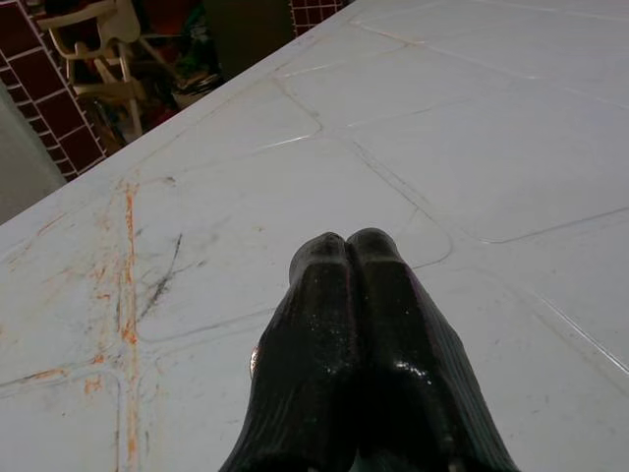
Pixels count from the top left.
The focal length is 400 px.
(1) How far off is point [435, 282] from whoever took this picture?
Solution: ~0.124 metres
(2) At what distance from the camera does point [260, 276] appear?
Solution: ~0.139 metres
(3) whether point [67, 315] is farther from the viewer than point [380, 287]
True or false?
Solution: true
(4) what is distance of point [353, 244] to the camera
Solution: ~0.106 metres
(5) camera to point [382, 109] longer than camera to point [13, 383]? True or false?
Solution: true
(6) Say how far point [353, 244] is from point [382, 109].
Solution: ~0.149 metres
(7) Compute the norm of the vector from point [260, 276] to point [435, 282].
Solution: ~0.059 metres
